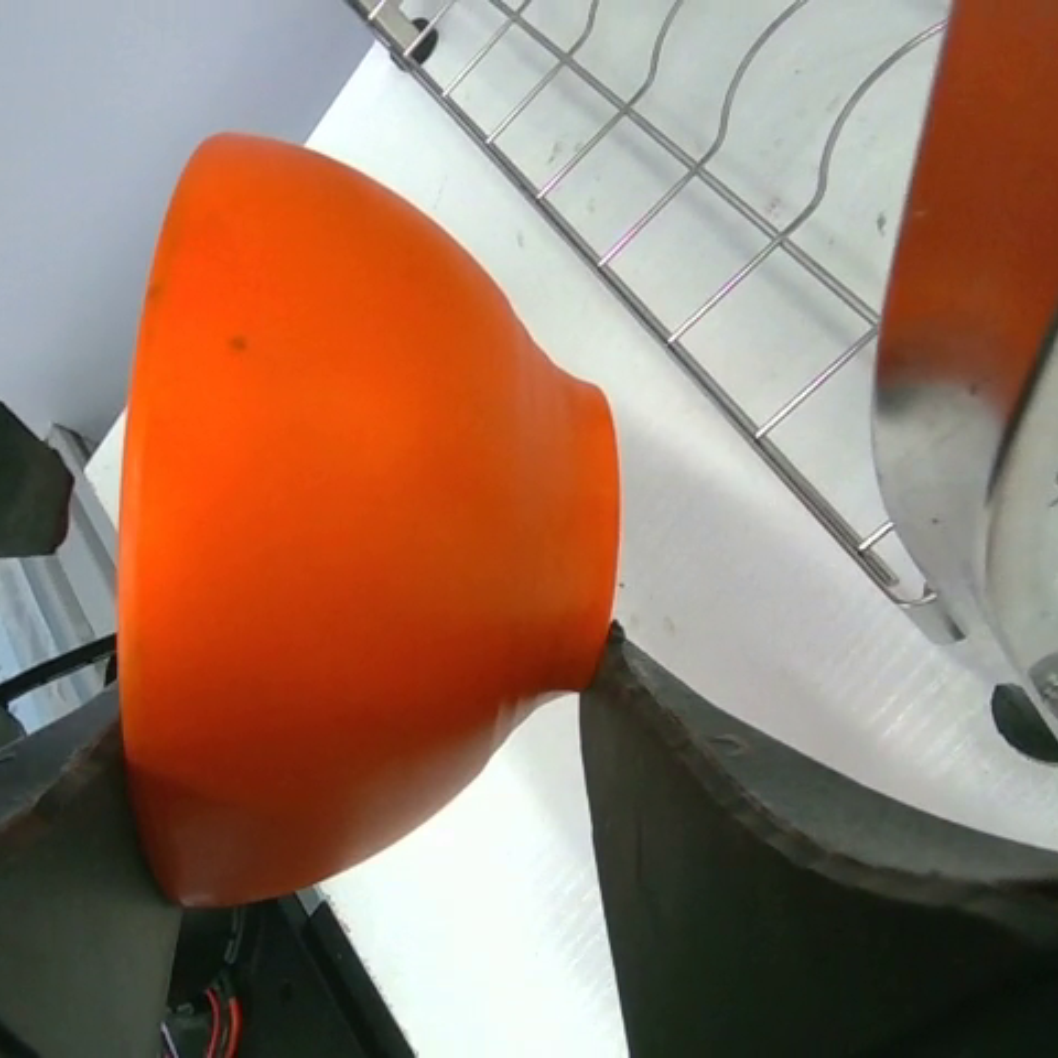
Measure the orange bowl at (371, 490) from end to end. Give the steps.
Physical span ≈ 8.6 cm
Opposite edges: (357, 862), (381, 186)
Apparent span = √((381 - 357)² + (862 - 186)²) = 676 px
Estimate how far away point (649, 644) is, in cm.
27.8
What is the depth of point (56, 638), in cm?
48.4
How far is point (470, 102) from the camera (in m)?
0.407
